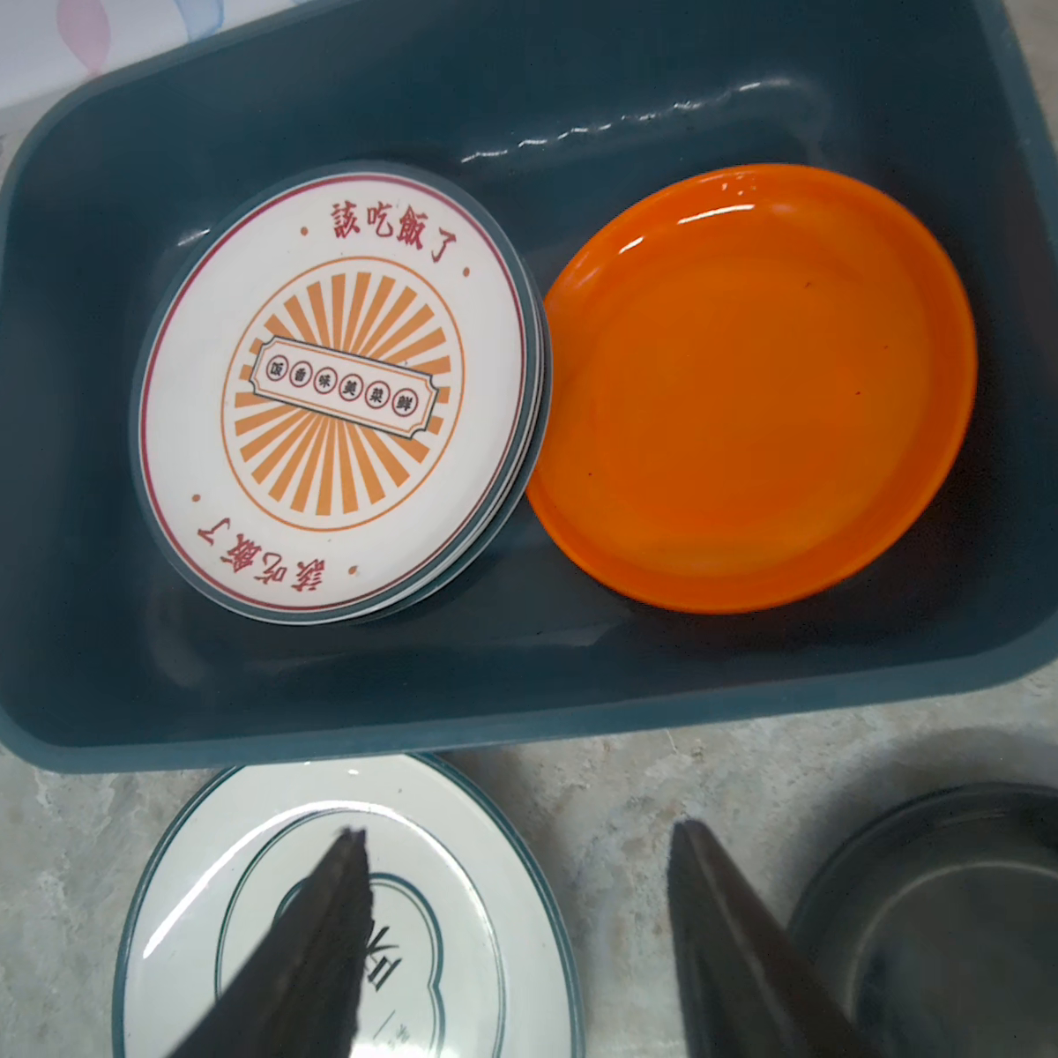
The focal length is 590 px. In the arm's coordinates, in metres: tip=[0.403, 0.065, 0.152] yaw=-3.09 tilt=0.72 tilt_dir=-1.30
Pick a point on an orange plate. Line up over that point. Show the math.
Orange plate: pixel (762, 332)
Going straight down, the gripper lands at: (589, 757)
Gap right in the image: about 0.069 m
Gap up in the image: about 0.144 m
Image right, in the arm's axes = (cos(yaw), sin(yaw)) = (cos(-3.09), sin(-3.09)) = (-0.999, -0.052)
Image up, in the arm's axes = (-sin(yaw), cos(yaw)) = (0.052, -0.999)
Move = gap right * image right + gap up * image up = 0.069 * (-0.999, -0.052) + 0.144 * (0.052, -0.999) = (-0.061, -0.147) m
New position = tip + move = (0.403, 0.065) + (-0.061, -0.147) = (0.342, -0.082) m
Length of the move = sqrt((-0.061)^2 + (-0.147)^2) = 0.159 m
Lined up to begin with (within 0.02 m)? 0.159 >= 0.02, so no
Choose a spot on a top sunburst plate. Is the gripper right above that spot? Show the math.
Top sunburst plate: pixel (345, 368)
Going straight down, the gripper lands at: (589, 757)
Gap right in the image: about -0.096 m
Gap up in the image: about 0.145 m
Image right, in the arm's axes = (cos(yaw), sin(yaw)) = (cos(-3.09), sin(-3.09)) = (-0.999, -0.052)
Image up, in the arm's axes = (-sin(yaw), cos(yaw)) = (0.052, -0.999)
Move = gap right * image right + gap up * image up = -0.096 * (-0.999, -0.052) + 0.145 * (0.052, -0.999) = (0.103, -0.140) m
New position = tip + move = (0.403, 0.065) + (0.103, -0.140) = (0.506, -0.075) m
Length of the move = sqrt(0.103^2 + (-0.140)^2) = 0.174 m
Lined up (within 0.02 m)? 0.174 >= 0.02, so no
